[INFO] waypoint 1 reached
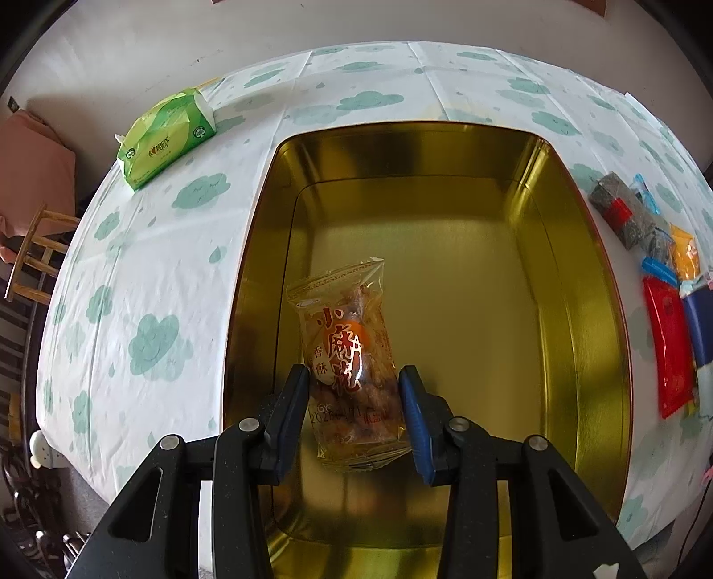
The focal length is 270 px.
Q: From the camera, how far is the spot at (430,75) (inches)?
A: Around 9.6 inches.
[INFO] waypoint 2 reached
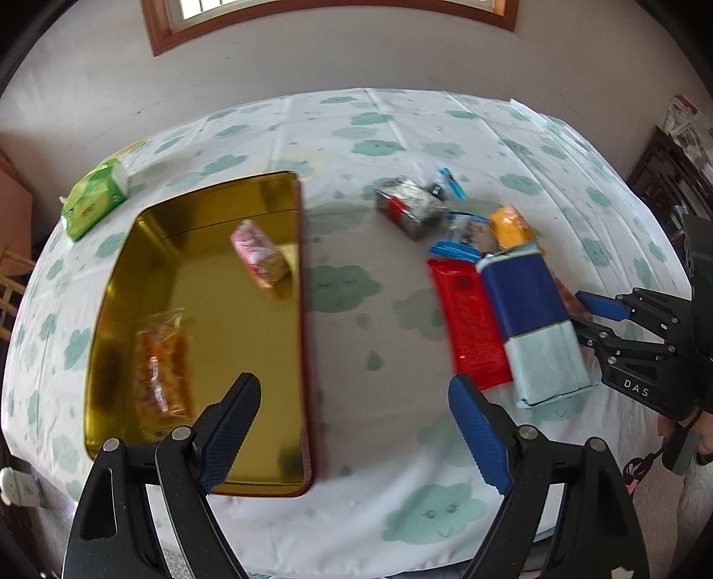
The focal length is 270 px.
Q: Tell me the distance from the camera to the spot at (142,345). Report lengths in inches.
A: Around 6.5 inches.
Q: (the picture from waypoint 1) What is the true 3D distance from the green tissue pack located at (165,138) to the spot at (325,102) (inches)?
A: Around 7.6 inches.
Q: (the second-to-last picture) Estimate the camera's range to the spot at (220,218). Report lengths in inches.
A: Around 7.8 inches.
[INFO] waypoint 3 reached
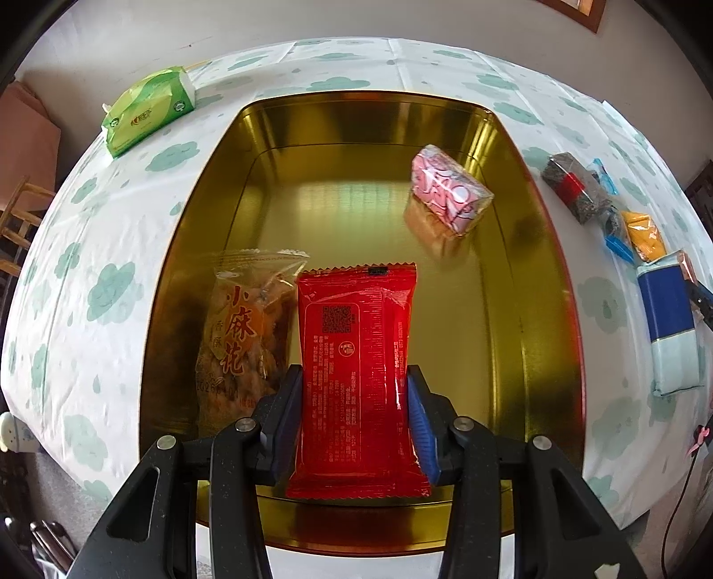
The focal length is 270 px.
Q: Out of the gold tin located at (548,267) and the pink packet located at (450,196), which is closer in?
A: The gold tin.
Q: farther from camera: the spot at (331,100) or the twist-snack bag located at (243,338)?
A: The spot at (331,100).
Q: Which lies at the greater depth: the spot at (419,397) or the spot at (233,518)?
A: The spot at (419,397).
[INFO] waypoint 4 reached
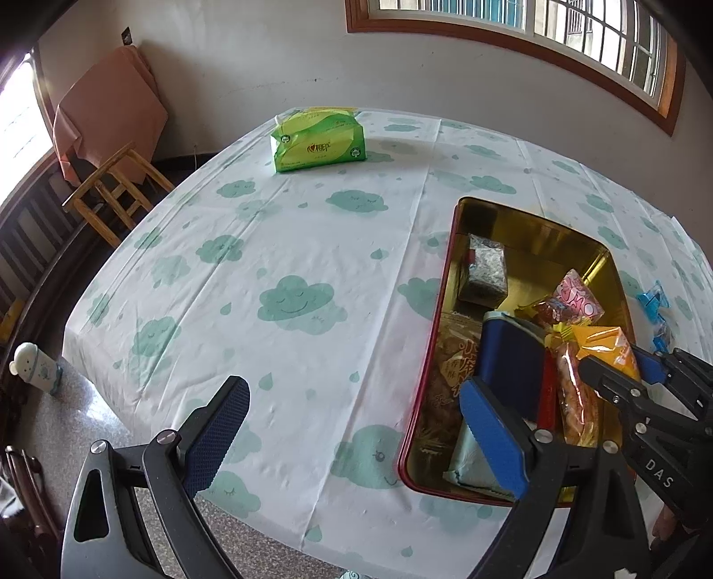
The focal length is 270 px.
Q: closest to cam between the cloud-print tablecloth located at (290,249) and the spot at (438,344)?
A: The spot at (438,344).
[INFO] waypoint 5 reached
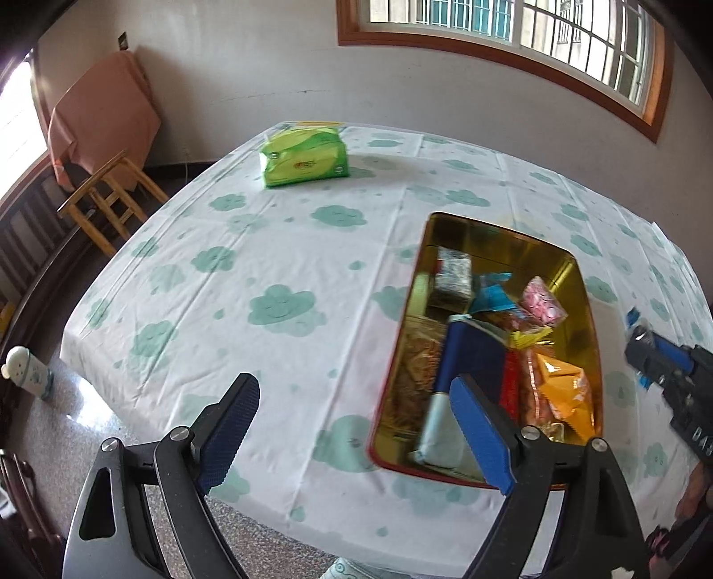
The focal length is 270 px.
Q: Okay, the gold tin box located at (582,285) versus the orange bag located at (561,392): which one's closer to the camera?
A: The orange bag.
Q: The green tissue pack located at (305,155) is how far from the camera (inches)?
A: Around 14.3 inches.
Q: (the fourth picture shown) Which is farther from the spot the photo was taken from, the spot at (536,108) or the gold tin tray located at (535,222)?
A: The spot at (536,108).
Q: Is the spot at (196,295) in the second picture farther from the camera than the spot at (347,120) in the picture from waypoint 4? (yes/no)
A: No.
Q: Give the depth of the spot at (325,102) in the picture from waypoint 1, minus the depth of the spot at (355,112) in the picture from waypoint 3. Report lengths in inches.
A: 3.3 inches.
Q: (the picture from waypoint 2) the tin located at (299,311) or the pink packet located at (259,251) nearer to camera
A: The tin.
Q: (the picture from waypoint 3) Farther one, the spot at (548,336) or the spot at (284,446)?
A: The spot at (548,336).
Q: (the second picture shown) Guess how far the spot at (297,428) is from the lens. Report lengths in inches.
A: Around 6.5 inches.
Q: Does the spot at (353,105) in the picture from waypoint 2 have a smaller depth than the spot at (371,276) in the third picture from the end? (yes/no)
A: No.
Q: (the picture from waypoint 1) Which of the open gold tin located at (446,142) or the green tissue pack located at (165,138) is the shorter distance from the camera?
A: The open gold tin.
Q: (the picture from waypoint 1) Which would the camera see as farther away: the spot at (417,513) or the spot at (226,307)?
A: The spot at (226,307).
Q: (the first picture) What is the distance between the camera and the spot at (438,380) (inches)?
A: Around 5.4 inches.
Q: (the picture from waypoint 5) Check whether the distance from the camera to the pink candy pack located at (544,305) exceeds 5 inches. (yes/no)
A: Yes.
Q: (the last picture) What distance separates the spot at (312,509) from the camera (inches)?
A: Around 6.1 inches.
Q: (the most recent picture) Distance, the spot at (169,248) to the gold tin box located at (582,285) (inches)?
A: Around 20.0 inches.
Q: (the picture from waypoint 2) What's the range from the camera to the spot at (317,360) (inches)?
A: Around 7.3 inches.
